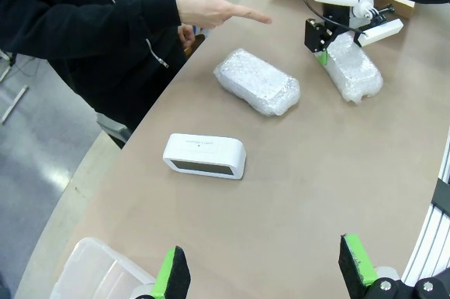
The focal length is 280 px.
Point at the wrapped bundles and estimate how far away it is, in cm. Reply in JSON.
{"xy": [257, 83], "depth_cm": 50.6}
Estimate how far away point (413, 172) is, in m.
0.450
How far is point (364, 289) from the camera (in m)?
0.102
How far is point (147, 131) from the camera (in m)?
0.573
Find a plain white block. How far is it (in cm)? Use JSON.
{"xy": [205, 156], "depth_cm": 44.9}
